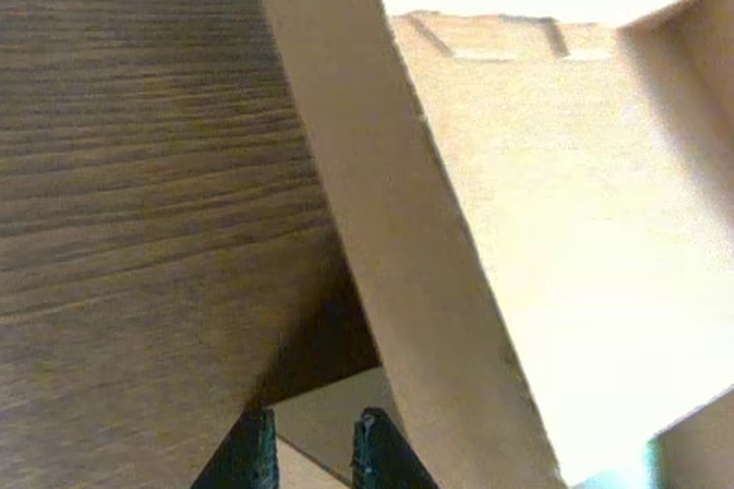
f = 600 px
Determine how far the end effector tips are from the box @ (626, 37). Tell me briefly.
About 0.200 m straight-line.

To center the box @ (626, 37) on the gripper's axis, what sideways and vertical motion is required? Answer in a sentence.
It's 0.114 m right and 0.036 m up.

